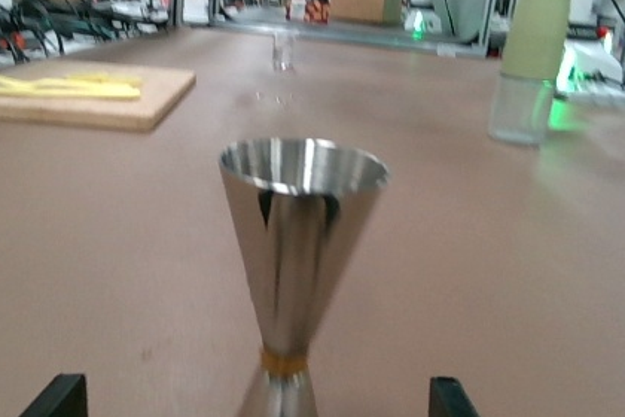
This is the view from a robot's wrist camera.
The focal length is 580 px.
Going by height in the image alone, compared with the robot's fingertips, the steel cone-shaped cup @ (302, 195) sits higher.
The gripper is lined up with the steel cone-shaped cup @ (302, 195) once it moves 0.5 in to the right and 2.2 in up.
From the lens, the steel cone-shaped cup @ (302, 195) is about 5.8 in away.
